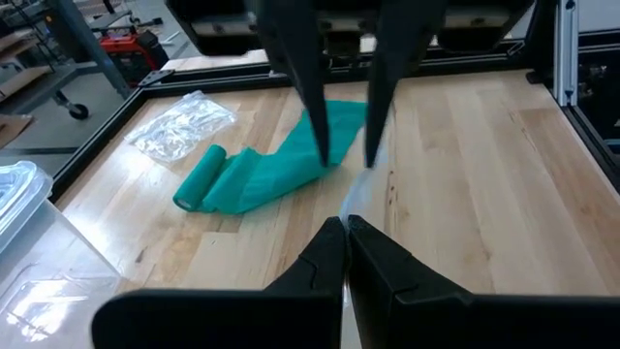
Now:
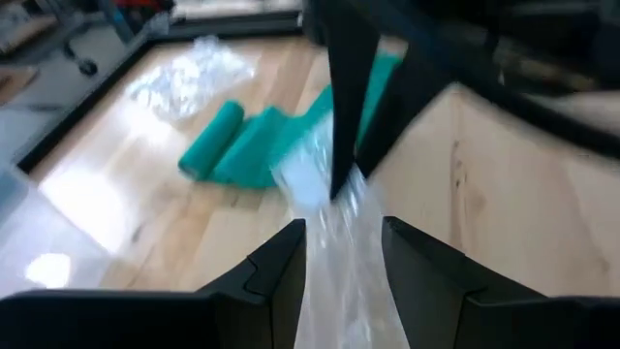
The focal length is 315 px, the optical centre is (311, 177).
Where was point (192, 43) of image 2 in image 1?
[181, 96]
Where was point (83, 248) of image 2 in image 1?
[99, 268]
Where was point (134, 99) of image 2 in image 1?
[133, 145]
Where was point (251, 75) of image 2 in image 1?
[231, 121]
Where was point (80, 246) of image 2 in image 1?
[97, 266]
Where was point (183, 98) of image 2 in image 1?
[175, 143]
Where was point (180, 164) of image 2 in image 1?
[174, 198]
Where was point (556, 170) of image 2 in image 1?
[462, 187]
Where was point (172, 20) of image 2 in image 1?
[164, 73]
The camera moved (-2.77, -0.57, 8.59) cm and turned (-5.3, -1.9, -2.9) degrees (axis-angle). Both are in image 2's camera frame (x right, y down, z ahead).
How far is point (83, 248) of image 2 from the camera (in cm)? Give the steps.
In image 1: (99, 268)
Lens distortion: small
Corrected for the turn = (99, 268) rotated by (5.3, 1.9, 2.9) degrees = (114, 226)
Shift in x = 114 - 83 = 31 px
Pixels from centre = 114 - 311 = -197 px
Depth = (focal length * move right - pixels from centre * move ahead) / shift = (315 * (-2.77) - (-197) * 8.59) / 31 = (-872.55 - (-1692.23)) / 31 = 819.68 / 31 = 26.4 cm
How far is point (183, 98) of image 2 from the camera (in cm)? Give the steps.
In image 1: (175, 143)
Lens distortion: small
Corrected for the turn = (175, 143) rotated by (5.3, 1.9, 2.9) degrees = (188, 107)
Shift in y = 107 - 98 = 9 px, too small to triangulate
Depth ~ 43.1 cm
